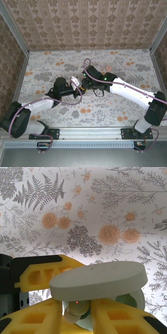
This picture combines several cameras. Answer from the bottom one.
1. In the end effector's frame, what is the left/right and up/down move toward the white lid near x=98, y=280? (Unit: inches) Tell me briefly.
Roughly 0.5 inches to the right and 1.0 inches up.
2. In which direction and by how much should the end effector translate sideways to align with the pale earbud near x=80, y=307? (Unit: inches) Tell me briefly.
Should be 0.1 inches to the right.
